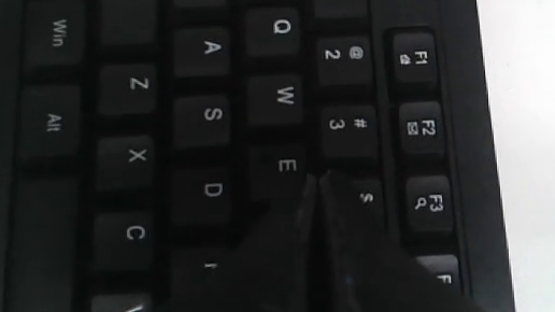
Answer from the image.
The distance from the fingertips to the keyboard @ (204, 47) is 5.9 cm.
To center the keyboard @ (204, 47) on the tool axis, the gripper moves 2.9 cm to the left and 3.5 cm up.
